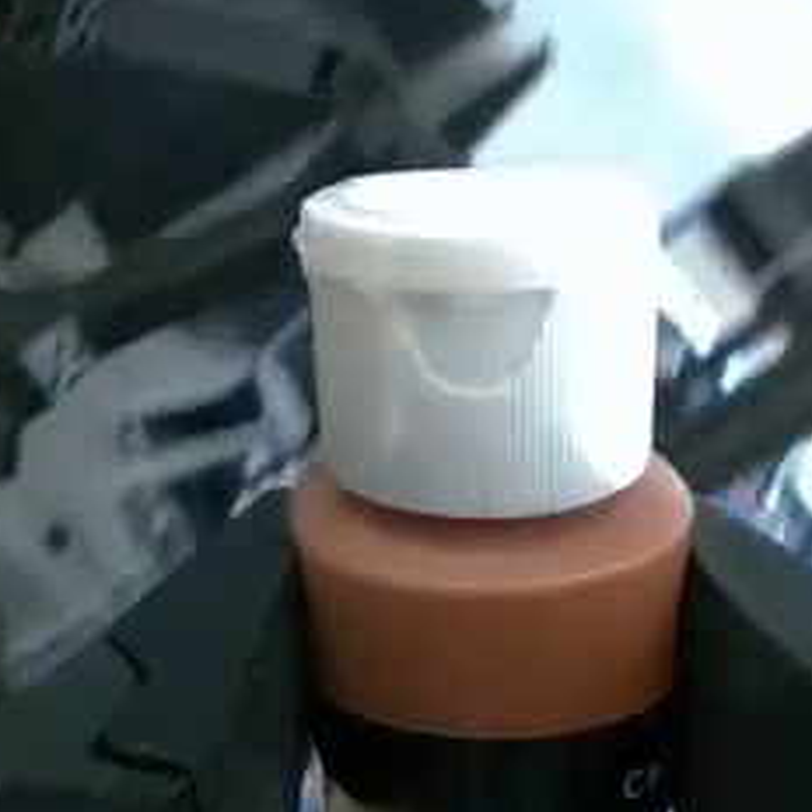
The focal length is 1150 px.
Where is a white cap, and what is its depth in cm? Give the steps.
Location: (481, 341)
Opposite edges: (313, 350), (656, 338)
Size in the image = √((656 - 313)² + (350 - 338)²) = 343 px
Real size ≈ 2.7 cm
Depth = focal length × real size / size in the image = 1150 × 2.7 / 343 = 9.1 cm
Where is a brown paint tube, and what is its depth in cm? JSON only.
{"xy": [488, 642], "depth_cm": 8.3}
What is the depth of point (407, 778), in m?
0.088
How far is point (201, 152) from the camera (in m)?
3.516
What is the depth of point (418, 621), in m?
0.084
